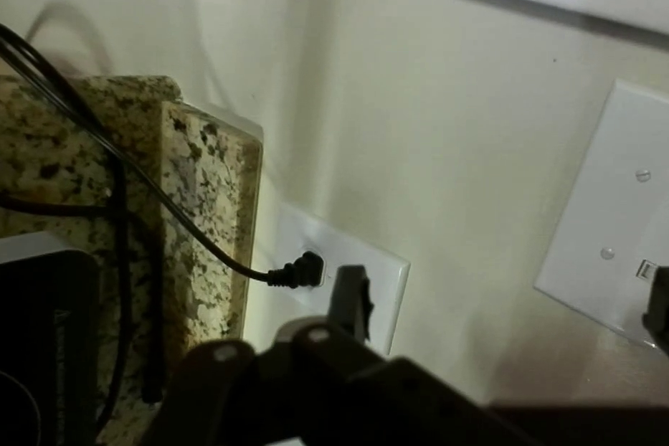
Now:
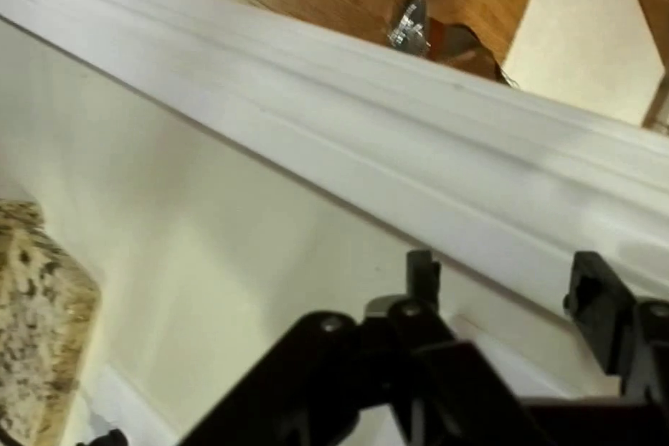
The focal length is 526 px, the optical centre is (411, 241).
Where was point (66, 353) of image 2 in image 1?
[244, 200]
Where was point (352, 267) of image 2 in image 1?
[527, 64]
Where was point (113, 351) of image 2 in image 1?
[285, 192]
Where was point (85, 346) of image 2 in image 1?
[257, 192]
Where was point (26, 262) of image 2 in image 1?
[182, 129]
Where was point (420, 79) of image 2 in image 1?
out of view
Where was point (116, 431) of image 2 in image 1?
[309, 252]
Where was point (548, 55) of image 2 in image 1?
out of view
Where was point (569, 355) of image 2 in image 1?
out of view
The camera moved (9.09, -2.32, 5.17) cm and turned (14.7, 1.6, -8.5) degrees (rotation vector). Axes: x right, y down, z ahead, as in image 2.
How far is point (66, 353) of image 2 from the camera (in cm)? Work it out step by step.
Same point in image 1: (244, 200)
Lens distortion: small
Corrected for the turn = (244, 200) rotated by (-14.7, -1.6, 8.5) degrees = (224, 310)
Disparity in x = 224 - 66 = 158 px
Pixels from centre = 224 - 411 = -187 px
Depth = (focal length * move right - pixels from centre * move ahead) / disparity = (526 * 9.09 - (-187) * 5.17) / 158 = (4781.34 - (-966.79)) / 158 = 5748.13 / 158 = 36.4 cm
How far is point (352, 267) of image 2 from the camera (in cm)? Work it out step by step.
Same point in image 1: (527, 64)
Lens distortion: small
Corrected for the turn = (527, 64) rotated by (-14.7, -1.6, 8.5) degrees = (521, 222)
Disparity in x = 521 - 352 = 169 px
Pixels from centre = 521 - 411 = 110 px
Depth = (focal length * move right - pixels from centre * move ahead) / disparity = (526 * 9.09 - 110 * 5.17) / 169 = (4781.34 - 568.7) / 169 = 4212.64 / 169 = 24.9 cm
